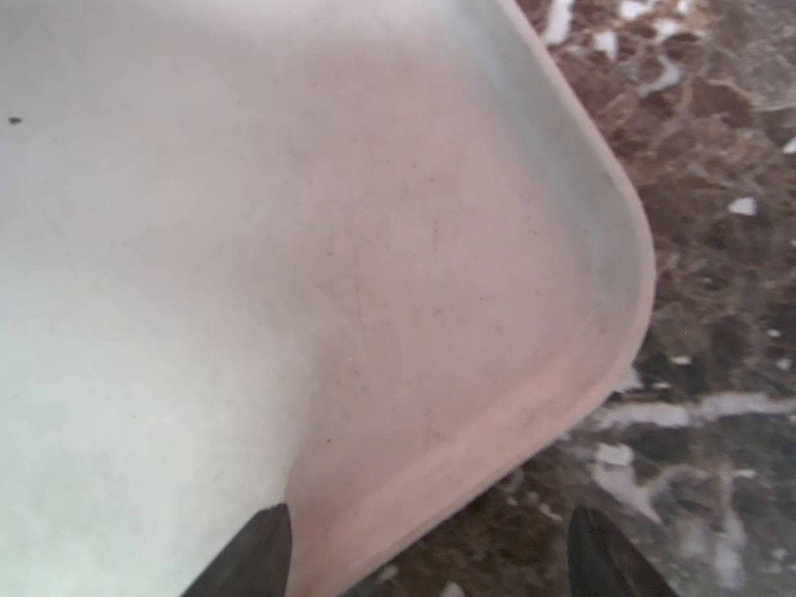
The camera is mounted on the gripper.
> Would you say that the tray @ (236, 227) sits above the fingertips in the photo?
Yes.
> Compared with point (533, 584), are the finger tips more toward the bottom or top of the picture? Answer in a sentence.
The finger tips are closer to the top edge than point (533, 584).
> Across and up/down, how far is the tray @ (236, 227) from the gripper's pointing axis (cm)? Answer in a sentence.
Aligning the claw with the tray @ (236, 227) in the tool frame takes 4.5 cm left and 5.2 cm up.
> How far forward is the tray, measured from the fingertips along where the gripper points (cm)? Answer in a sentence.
In the pointing direction, the distance still to close between the jaws and the tray is 3.9 cm.
